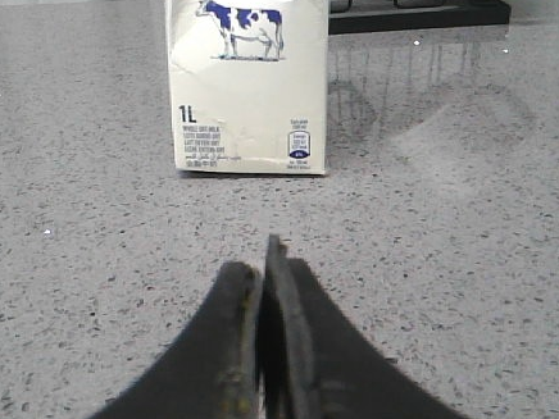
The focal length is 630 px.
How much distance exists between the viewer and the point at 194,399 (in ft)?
0.24

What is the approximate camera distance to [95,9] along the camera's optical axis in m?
0.64

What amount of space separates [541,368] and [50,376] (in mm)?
153

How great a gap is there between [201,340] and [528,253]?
0.20 metres

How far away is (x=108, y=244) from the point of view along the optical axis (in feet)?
0.87

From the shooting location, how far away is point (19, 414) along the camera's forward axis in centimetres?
19.1

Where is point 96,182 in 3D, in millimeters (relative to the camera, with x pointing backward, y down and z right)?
(-313, -14, -92)

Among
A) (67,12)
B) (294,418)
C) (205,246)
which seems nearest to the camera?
(294,418)

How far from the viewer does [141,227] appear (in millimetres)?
276

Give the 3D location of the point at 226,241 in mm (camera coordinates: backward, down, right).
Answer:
(-265, 13, -22)

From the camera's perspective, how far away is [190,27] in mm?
272

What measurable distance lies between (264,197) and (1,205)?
12.5 centimetres

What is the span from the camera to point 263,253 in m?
0.26

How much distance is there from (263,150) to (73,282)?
10.9cm

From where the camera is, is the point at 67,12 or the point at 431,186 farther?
the point at 67,12

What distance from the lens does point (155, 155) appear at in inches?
13.32

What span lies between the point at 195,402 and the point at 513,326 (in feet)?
0.56

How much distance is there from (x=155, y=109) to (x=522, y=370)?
0.27 meters

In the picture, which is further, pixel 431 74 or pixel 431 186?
pixel 431 74

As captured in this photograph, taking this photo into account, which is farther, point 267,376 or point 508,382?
point 508,382

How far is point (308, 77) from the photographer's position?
281 millimetres

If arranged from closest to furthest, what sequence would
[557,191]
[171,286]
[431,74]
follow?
[171,286] → [557,191] → [431,74]

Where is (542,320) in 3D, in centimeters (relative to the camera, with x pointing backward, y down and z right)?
(-21.9, 3.7, 8.8)
